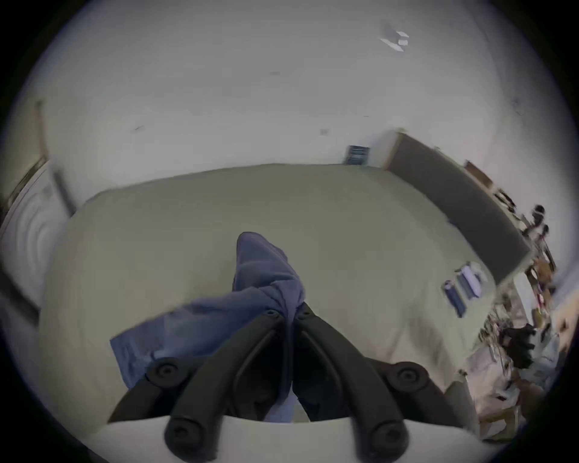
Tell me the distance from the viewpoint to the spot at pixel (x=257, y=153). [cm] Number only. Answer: 81.7
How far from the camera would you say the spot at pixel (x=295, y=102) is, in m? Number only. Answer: 0.685
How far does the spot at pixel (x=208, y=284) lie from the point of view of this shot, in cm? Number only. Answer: 36.3
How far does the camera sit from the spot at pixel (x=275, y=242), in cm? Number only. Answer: 48.4
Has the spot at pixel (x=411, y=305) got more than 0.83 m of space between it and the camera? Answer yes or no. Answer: no
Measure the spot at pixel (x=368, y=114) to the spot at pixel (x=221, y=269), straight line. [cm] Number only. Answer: 114.8
